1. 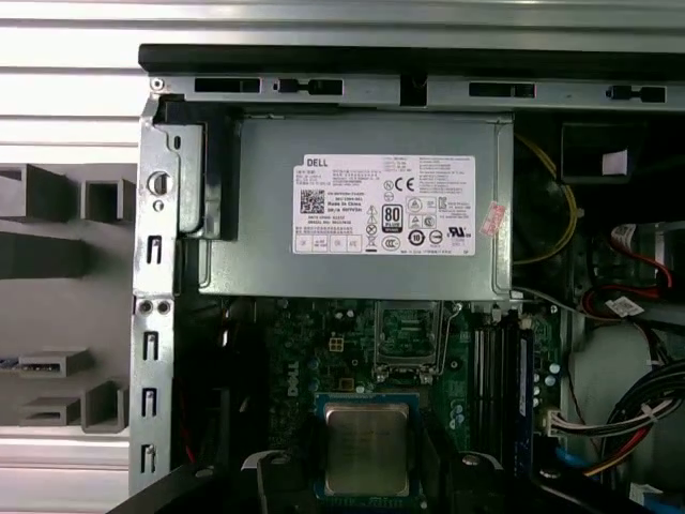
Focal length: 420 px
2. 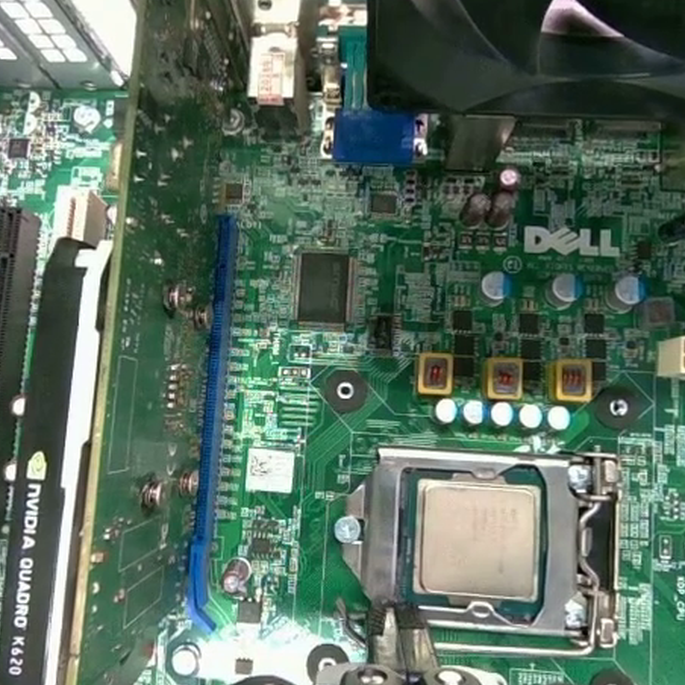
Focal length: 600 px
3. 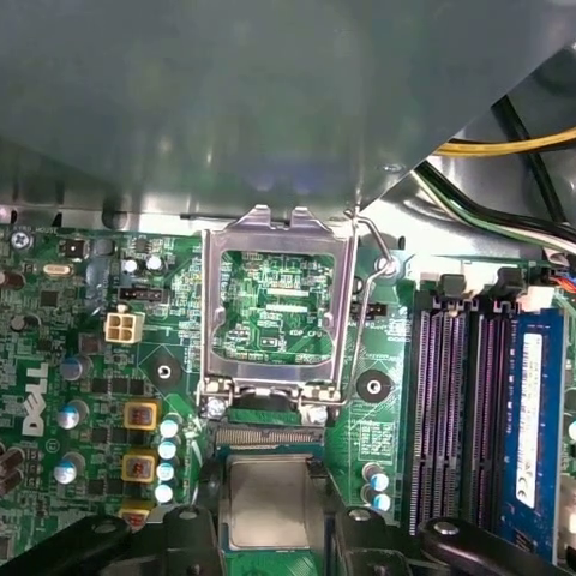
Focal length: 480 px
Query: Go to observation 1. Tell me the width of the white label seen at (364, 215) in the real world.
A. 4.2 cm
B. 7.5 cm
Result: A
